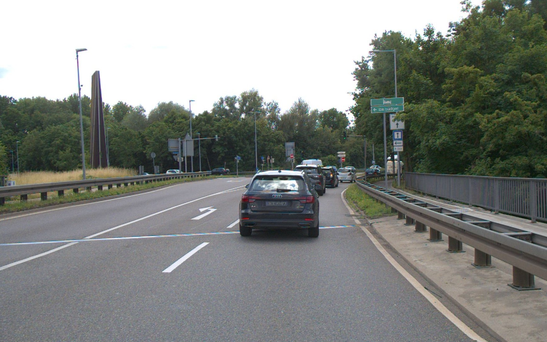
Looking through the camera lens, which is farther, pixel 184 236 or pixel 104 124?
pixel 104 124

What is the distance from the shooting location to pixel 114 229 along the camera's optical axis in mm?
12564

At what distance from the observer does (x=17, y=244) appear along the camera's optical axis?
33.3 feet

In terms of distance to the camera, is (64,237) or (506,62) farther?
(506,62)

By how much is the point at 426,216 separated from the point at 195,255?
4.37 metres

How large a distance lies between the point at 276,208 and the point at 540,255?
6.06 metres

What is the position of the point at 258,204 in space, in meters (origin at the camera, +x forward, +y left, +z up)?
(10.32, 0.30, -0.66)

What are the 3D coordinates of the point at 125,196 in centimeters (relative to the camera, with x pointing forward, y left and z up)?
(2457, 719, -119)

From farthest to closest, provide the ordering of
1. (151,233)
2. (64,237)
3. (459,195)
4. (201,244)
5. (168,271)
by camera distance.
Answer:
(459,195) > (151,233) > (64,237) > (201,244) > (168,271)

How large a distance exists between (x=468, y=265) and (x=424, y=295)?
1547 millimetres

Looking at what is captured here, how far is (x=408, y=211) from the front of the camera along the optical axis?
11043 millimetres

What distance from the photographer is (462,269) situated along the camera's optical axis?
23.4ft

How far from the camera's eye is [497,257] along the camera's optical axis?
20.0 ft

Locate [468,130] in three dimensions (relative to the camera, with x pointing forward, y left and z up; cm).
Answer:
(2648, -1028, 202)

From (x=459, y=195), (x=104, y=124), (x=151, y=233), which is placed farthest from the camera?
(x=104, y=124)

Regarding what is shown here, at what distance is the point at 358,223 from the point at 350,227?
1130 mm

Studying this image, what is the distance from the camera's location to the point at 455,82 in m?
25.1

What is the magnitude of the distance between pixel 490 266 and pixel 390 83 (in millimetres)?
30705

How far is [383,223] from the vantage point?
1320cm

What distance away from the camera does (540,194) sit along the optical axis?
1139cm

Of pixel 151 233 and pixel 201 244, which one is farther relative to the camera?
pixel 151 233

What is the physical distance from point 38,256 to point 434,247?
691cm

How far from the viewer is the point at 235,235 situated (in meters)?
11.3
